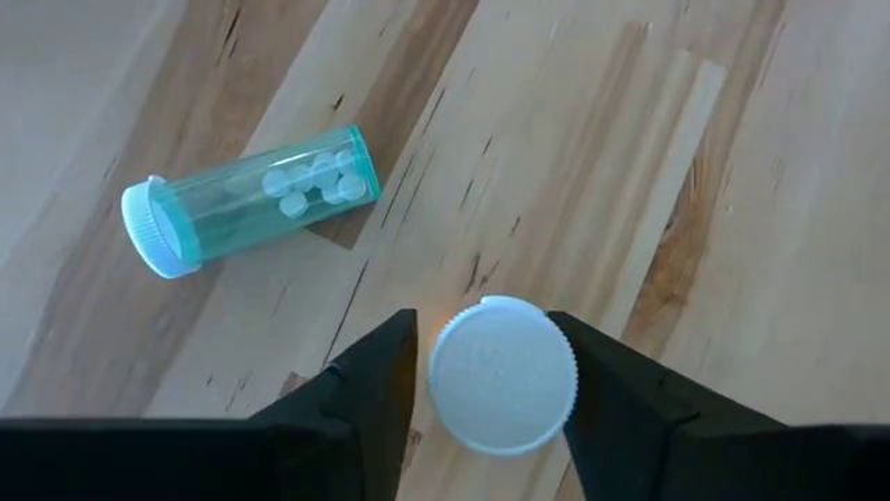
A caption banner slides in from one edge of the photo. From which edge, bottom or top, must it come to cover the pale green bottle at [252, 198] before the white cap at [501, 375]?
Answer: top
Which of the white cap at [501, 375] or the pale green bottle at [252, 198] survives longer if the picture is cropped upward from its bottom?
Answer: the pale green bottle
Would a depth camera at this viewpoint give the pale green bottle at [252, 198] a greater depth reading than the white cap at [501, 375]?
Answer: yes
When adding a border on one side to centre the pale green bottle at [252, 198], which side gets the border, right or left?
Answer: left
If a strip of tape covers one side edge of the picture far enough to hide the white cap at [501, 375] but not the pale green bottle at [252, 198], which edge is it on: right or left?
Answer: right
